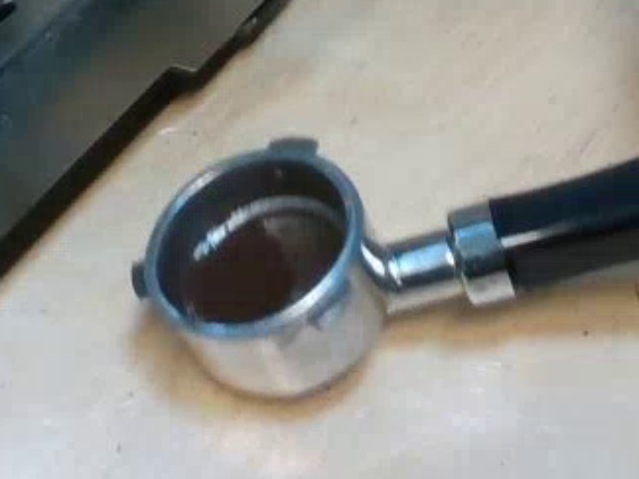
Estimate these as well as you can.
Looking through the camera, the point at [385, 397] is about 324 mm away.
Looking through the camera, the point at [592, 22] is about 429 mm away.
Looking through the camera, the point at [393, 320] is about 342 mm away.
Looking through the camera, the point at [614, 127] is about 393 mm away.
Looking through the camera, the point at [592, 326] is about 341 mm away.
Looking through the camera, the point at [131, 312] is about 342 mm away.
